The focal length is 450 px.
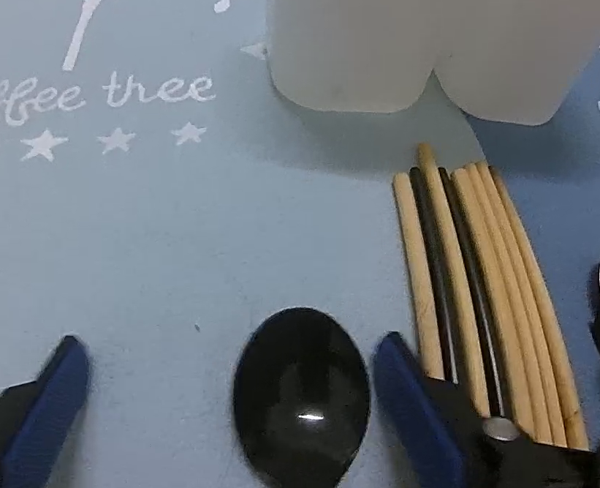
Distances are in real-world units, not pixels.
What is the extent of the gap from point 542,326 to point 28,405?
148 millimetres

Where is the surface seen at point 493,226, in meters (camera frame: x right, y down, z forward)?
(0.069, -0.005, 0.148)

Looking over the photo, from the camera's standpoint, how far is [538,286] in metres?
0.14

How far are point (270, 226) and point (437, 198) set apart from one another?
0.194ft

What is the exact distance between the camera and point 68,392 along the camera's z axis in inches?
3.60

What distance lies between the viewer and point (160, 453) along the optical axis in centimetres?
10.1

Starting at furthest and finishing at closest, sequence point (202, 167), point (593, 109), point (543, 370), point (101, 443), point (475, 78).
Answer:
point (593, 109) → point (475, 78) → point (202, 167) → point (543, 370) → point (101, 443)

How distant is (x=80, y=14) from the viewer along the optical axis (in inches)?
7.40

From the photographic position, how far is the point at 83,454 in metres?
0.10

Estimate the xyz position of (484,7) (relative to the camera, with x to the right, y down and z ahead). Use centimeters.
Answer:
(7.2, -8.5, 14.0)

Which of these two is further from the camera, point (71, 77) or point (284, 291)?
point (71, 77)

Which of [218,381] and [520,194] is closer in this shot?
[218,381]

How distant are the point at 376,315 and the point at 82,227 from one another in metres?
0.10

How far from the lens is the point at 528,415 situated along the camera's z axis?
113 millimetres

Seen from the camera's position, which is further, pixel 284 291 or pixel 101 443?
pixel 284 291

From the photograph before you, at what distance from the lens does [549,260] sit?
0.489ft

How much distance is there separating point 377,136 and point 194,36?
0.315ft

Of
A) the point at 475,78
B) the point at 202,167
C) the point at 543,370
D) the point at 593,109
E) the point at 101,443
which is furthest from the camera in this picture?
the point at 593,109

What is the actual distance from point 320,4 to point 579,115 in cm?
16.1

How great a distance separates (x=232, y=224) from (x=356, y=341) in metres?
0.05

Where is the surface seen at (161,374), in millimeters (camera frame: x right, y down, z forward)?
(-36, 35, 112)

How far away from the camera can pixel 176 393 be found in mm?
110

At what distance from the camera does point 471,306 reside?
13.1cm
